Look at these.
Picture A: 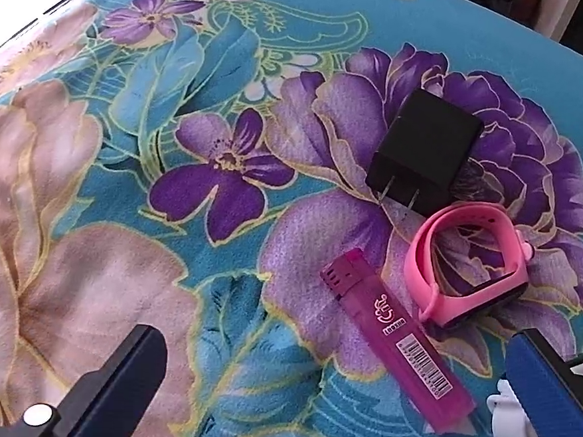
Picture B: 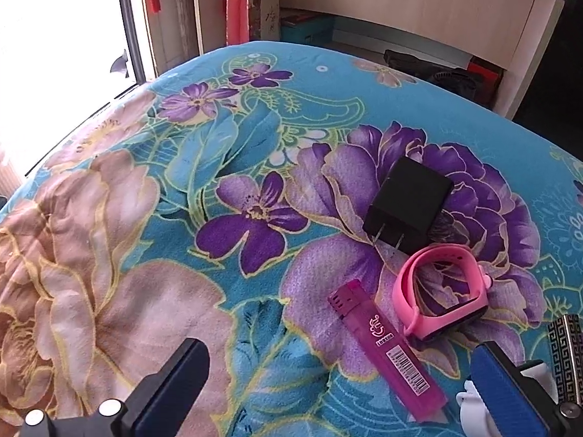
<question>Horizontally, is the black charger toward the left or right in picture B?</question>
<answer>Right</answer>
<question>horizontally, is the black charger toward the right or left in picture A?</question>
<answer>Right</answer>
